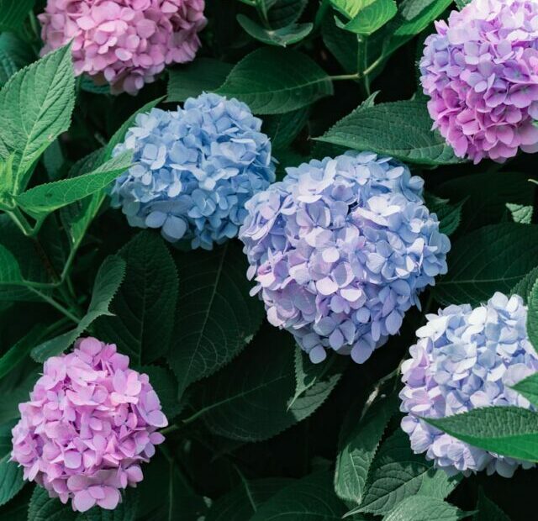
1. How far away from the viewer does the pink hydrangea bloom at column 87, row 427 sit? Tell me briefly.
The depth is 1.31 m.
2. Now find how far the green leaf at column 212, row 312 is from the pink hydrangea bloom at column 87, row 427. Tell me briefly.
Close to 0.18 m.
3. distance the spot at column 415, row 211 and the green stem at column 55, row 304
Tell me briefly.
Around 0.36 m, point to point.
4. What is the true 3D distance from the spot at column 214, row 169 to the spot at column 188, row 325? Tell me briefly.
Looks like 0.15 m.
